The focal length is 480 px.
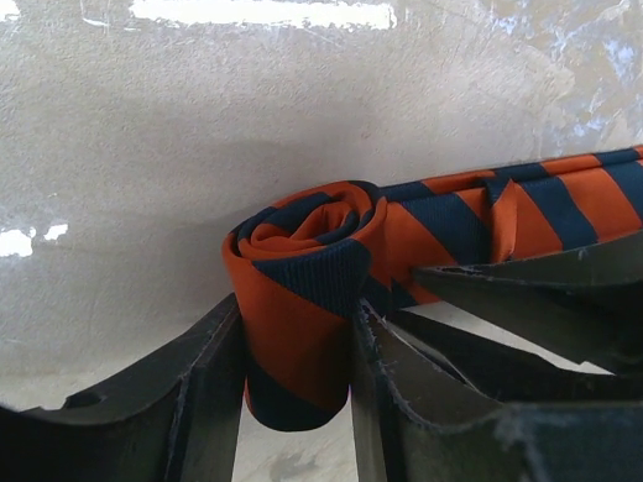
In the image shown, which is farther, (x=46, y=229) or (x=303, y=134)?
(x=303, y=134)

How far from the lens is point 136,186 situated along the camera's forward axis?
15.3cm

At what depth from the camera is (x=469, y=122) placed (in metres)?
0.195

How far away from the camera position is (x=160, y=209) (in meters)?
0.158

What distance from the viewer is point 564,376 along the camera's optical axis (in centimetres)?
11.7

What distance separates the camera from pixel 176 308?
171 millimetres

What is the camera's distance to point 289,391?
0.127 m

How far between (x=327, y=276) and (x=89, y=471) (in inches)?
2.91

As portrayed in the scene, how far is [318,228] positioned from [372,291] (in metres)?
0.027

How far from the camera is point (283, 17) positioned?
0.155m

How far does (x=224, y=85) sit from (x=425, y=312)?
0.131 meters

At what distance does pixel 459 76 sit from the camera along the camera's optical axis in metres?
0.187

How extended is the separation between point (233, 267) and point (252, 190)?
0.052 meters

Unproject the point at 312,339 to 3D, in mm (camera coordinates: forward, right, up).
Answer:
(122, -2, -25)

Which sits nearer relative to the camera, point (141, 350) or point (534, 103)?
point (141, 350)

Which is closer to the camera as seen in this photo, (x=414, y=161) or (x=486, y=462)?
(x=486, y=462)

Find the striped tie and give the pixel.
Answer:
(304, 258)

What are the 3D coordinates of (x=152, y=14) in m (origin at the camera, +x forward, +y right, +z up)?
(0.140, -0.050, 0.067)
